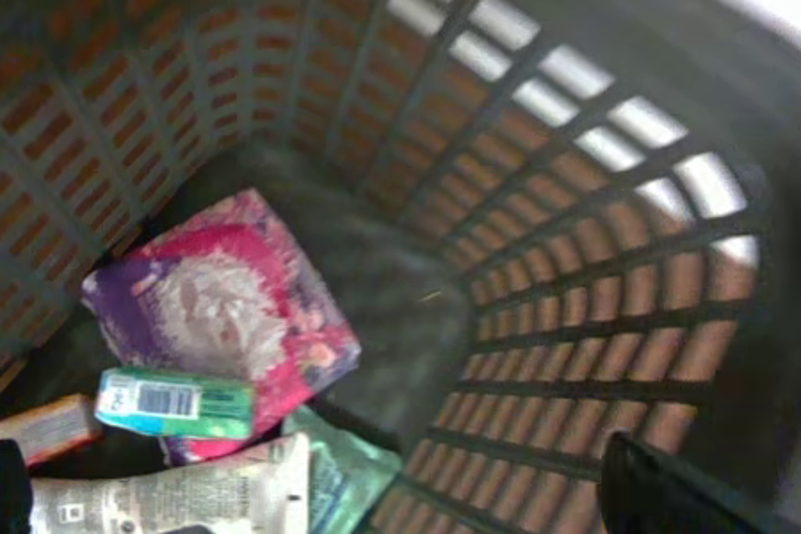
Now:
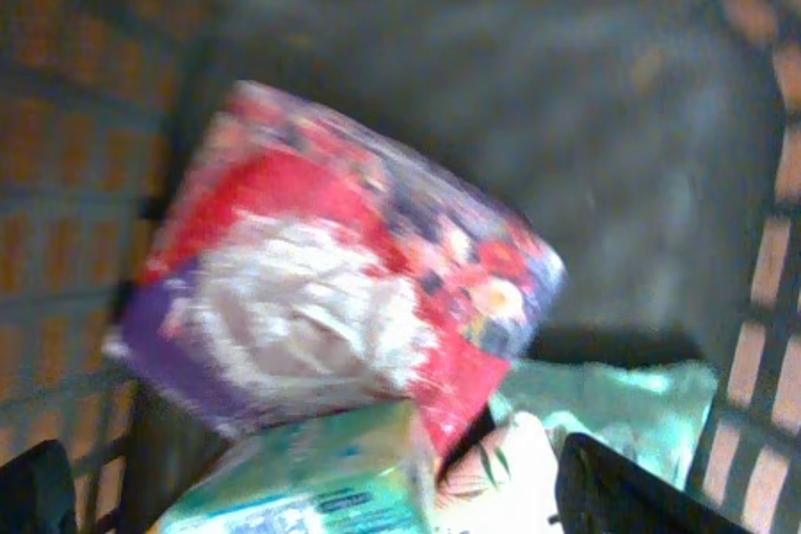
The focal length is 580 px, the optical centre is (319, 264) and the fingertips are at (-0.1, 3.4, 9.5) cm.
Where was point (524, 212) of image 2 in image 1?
[353, 324]
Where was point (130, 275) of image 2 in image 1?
[113, 251]
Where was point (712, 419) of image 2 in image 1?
[392, 483]
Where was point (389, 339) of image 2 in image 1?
[261, 348]
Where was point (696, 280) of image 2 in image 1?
[411, 413]
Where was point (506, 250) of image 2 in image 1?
[337, 333]
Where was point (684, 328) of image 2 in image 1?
[397, 435]
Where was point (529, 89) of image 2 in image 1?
[376, 276]
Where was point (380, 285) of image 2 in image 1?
[269, 319]
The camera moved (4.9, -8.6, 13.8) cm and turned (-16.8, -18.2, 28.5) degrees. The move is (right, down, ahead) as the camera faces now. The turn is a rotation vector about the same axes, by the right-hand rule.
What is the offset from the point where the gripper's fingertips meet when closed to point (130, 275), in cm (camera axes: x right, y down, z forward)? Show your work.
In image 1: (113, 251)
Lens distortion: small
Corrected for the turn = (113, 251) rotated by (16.8, 18.2, -28.5) degrees = (273, 141)
Disparity in x = 273 − 130 = 143 px
Pixels from centre = 273 − 319 = -46 px
Depth = (focal length × move right − pixels from centre × move ahead) ÷ disparity = (580 × 4.9 − (-46) × 13.8) ÷ 143 = (2842 − (-634.8)) ÷ 143 = 3476.8 ÷ 143 = 24.3 cm
Right of the camera = (x − centre x) × depth ÷ focal length = (130 − 319) × 24.3 ÷ 580 = -7.9 cm
Down from the camera = (y − centre y) × depth ÷ focal length = (275 − 264) × 24.3 ÷ 580 = 0.5 cm
Offset = (right, down, depth) − fingertips = (-7.9, 0.5, 24.3) − (-0.1, 3.4, 9.5) = (-7.8, -2.9, 14.8) cm
Between the fingers? no
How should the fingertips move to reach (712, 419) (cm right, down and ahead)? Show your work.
In image 1: (392, 483)
Lens distortion: small
Corrected for the turn = (392, 483) rotated by (16.8, 18.2, -28.5) degrees = (641, 212)
Disparity in y = 212 − 419 = -207 px
Pixels from centre = 212 − 264 = -52 px
Depth = (focal length × move down − pixels from centre × move ahead) ÷ disparity = (580 × (-8.6) − (-52) × 13.8) ÷ (-207) = (-4988 − (-717.6)) ÷ (-207) = -4270.4 ÷ (-207) = 20.6 cm
Right of the camera ≈ 14.2 cm
Down from the camera ≈ 5.6 cm
Offset = (right, down, depth) − fingertips = (14.2, 5.6, 20.6) − (-0.1, 3.4, 9.5) = (14.3, 2.2, 11.1) cm
Between the fingers? no
